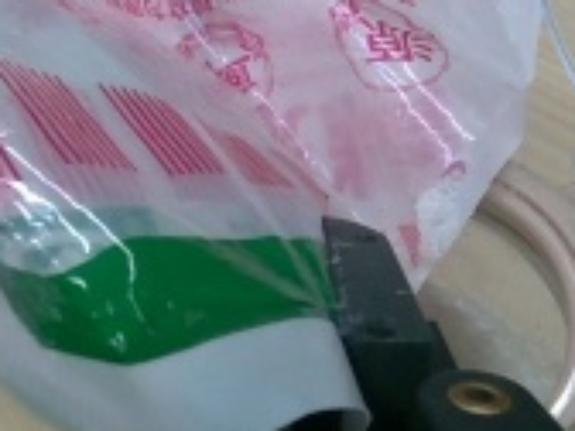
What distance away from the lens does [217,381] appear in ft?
0.229

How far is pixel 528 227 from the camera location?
0.133m

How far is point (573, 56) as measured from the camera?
0.426 ft

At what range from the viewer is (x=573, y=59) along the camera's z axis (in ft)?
0.426

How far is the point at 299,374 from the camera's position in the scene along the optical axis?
7.3 cm

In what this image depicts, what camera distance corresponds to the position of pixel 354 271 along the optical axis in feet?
0.308

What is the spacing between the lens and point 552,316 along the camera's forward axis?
0.430ft

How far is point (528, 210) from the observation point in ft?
0.427
